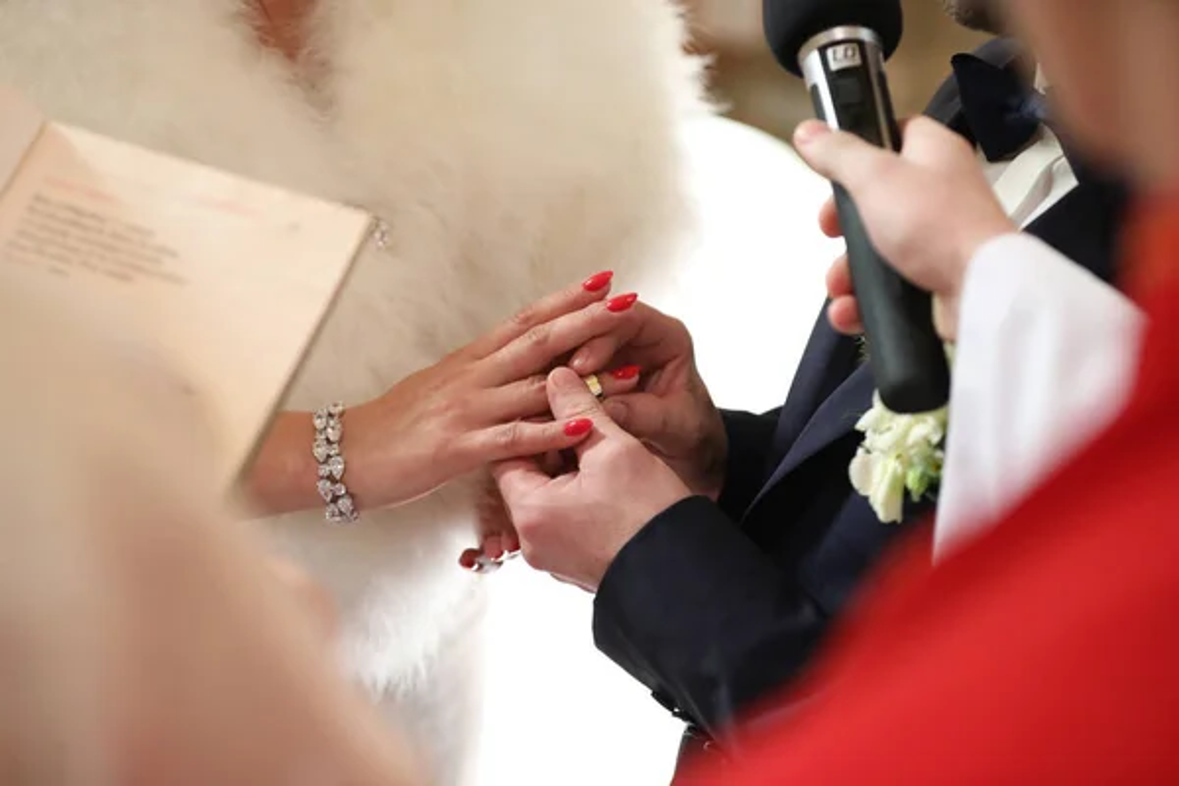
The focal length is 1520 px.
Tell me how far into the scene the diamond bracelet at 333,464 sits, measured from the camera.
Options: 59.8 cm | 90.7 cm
90.7 cm
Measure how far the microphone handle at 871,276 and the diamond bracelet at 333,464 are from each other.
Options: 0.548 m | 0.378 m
0.378 m
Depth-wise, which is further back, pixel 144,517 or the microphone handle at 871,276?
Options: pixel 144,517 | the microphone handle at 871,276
the microphone handle at 871,276
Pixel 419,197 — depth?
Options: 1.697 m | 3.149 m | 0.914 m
0.914 m
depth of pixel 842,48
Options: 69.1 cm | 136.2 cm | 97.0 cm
69.1 cm
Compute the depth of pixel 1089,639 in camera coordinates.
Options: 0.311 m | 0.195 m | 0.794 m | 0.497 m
0.497 m
